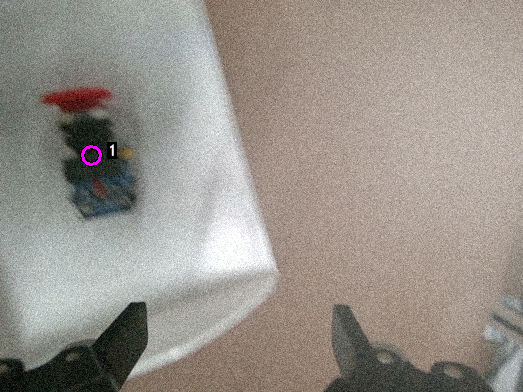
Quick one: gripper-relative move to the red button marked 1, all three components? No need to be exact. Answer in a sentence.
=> The move that takes the tool tip to the red button marked 1, in its own frame, is 11 cm to the left, 8 cm up and 7 cm forward.
